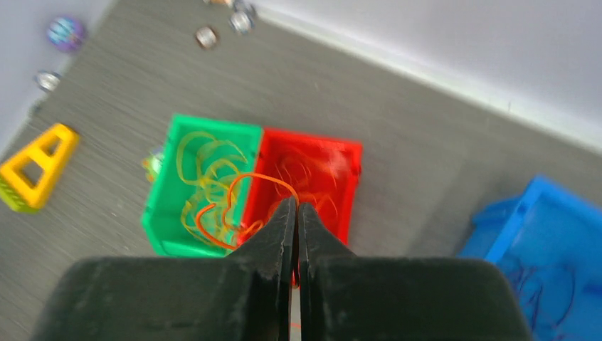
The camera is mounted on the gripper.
- How far back from the lens is the point at (309, 186)? In millimetres, please.
- About 420 mm
- How far back from the lens is the point at (186, 72)? In millimetres, please.
- About 502 mm
- How far back from the lens is the point at (60, 155)? In millimetres, please.
- About 482 mm
- How far back from the lens is the point at (150, 229)? In millimetres, please.
- About 371 mm
- How far back from the lens is the point at (90, 125)? In millimetres, please.
- About 504 mm
- How far back from the lens is the point at (235, 132)? In millimetres, please.
- About 378 mm
